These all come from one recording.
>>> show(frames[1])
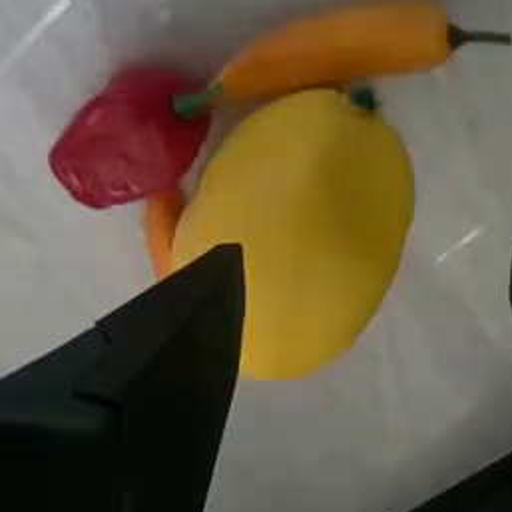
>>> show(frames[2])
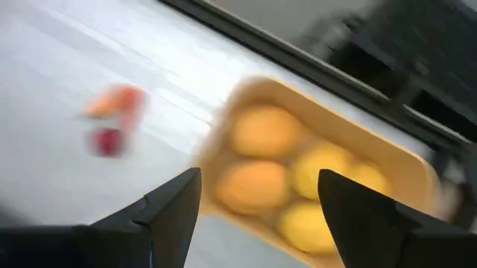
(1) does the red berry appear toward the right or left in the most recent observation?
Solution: left
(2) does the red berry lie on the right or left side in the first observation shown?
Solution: left
